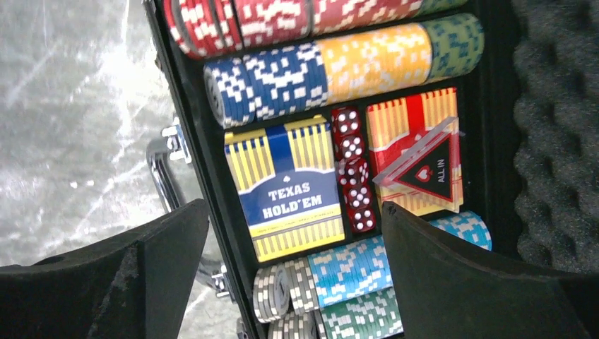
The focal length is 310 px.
- width check, the yellow disc located at (377, 60) vs 2 cm: is it wider
(Y/N)
- Y
- Before I go further, how long is the yellow disc located at (377, 60)?
- 6.7 cm
